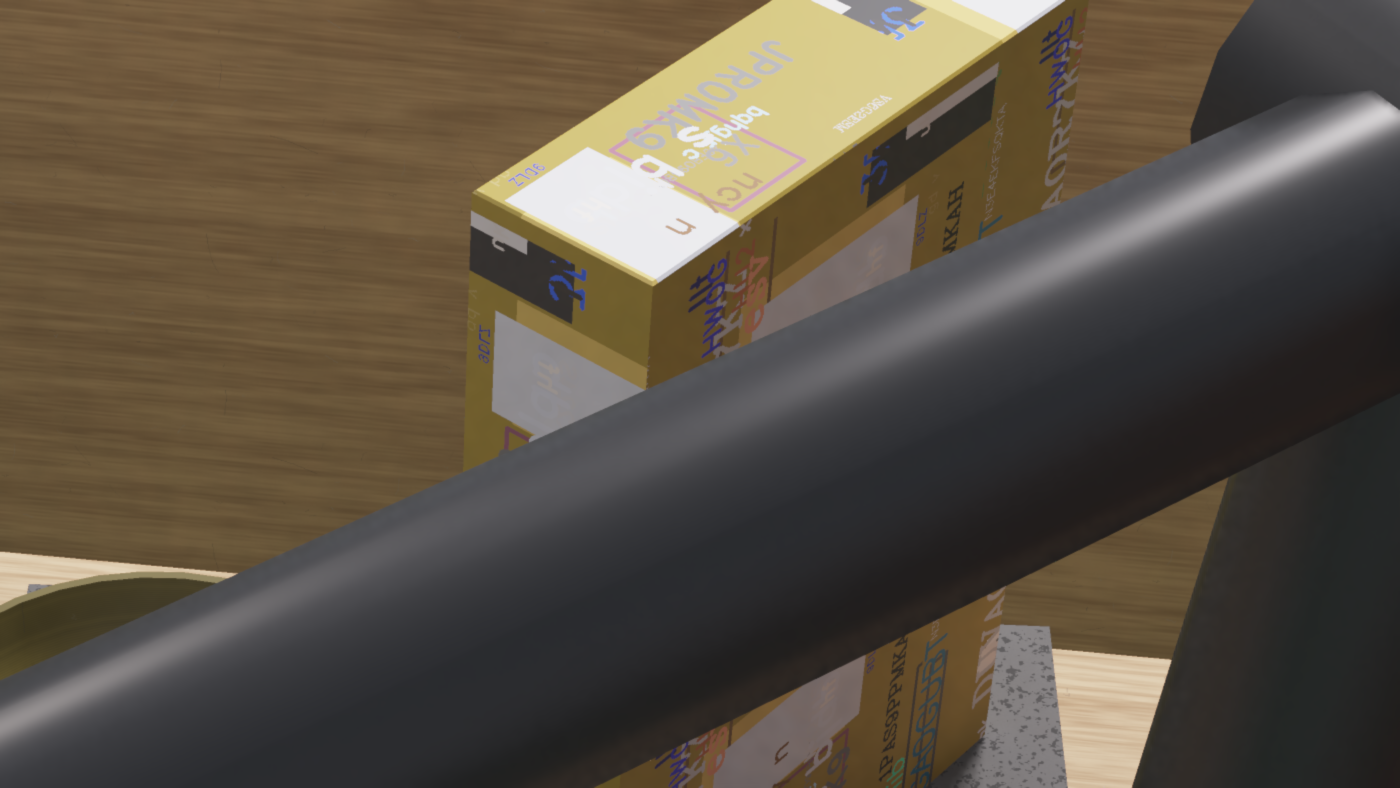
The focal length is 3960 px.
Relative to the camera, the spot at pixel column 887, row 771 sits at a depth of 48.2 inches.
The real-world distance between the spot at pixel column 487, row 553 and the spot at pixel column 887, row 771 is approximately 24.1 inches.
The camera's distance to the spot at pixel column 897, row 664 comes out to 47.1 inches.
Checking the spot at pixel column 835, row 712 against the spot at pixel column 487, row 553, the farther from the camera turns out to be the spot at pixel column 835, row 712.
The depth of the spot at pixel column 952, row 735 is 49.4 inches.
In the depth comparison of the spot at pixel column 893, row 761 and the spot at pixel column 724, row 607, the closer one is the spot at pixel column 724, row 607.
